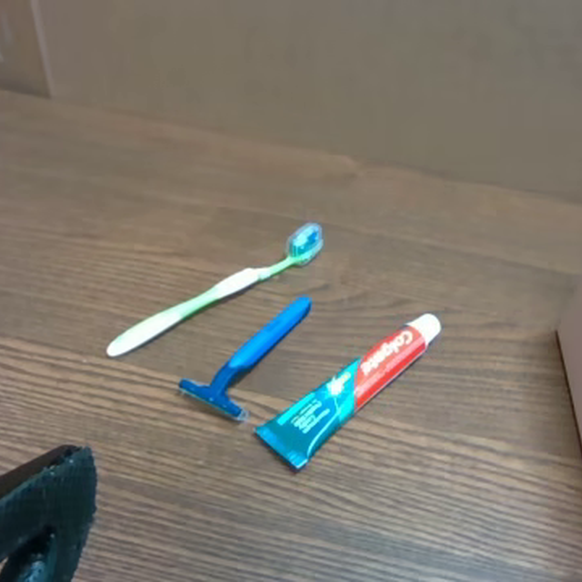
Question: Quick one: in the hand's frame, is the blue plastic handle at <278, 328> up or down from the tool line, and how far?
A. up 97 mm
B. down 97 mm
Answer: B. down 97 mm

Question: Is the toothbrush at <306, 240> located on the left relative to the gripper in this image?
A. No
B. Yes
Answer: B. Yes

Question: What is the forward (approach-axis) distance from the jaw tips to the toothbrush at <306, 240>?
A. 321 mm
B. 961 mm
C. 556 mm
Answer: A. 321 mm

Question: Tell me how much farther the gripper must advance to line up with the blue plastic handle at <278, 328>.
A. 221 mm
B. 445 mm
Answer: A. 221 mm

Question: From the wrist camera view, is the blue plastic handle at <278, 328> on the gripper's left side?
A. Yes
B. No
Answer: A. Yes

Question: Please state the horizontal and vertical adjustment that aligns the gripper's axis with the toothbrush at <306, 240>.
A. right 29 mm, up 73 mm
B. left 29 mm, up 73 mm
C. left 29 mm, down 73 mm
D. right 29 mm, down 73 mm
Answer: C. left 29 mm, down 73 mm

